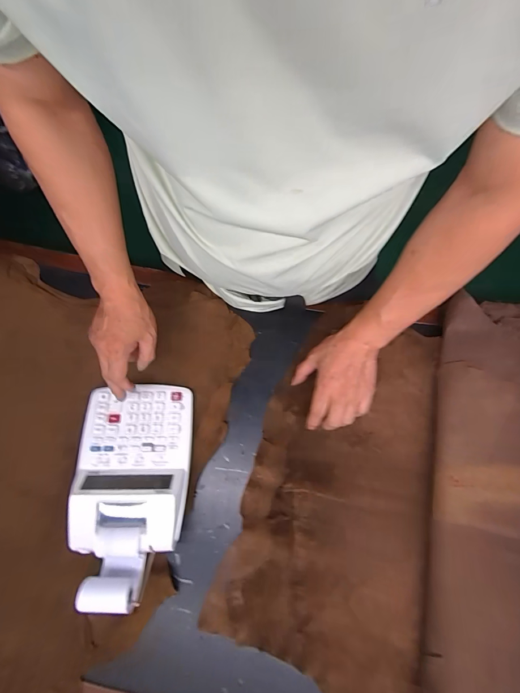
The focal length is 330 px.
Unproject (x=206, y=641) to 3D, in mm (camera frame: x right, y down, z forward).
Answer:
(-73, 401, 445)

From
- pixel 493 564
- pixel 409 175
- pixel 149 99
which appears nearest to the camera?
pixel 149 99

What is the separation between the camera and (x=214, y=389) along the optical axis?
0.521m

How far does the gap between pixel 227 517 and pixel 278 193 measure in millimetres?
437

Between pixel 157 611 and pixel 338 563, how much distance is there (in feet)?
0.850

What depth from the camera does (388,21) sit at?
15.4 cm

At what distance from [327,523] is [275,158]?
0.458 m

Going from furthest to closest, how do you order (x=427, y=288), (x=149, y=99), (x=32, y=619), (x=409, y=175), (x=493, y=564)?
(x=32, y=619), (x=493, y=564), (x=427, y=288), (x=409, y=175), (x=149, y=99)

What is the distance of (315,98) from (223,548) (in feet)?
1.724

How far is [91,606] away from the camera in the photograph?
0.386 meters

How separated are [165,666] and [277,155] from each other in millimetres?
617

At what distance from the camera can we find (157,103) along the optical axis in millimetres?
197

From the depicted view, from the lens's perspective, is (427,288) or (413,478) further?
(413,478)

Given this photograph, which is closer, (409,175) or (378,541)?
(409,175)

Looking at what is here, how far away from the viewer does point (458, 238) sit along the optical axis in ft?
1.001

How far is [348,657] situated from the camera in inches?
16.88

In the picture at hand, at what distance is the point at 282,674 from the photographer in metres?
0.428

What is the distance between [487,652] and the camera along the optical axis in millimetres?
388

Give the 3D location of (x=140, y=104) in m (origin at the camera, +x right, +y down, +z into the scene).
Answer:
(-0.073, -0.147, 0.199)

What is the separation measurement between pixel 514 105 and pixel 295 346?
0.382 meters

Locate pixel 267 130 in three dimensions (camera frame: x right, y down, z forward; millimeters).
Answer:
(5, -140, 212)

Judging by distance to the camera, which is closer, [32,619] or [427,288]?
[427,288]

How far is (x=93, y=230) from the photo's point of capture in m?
0.381
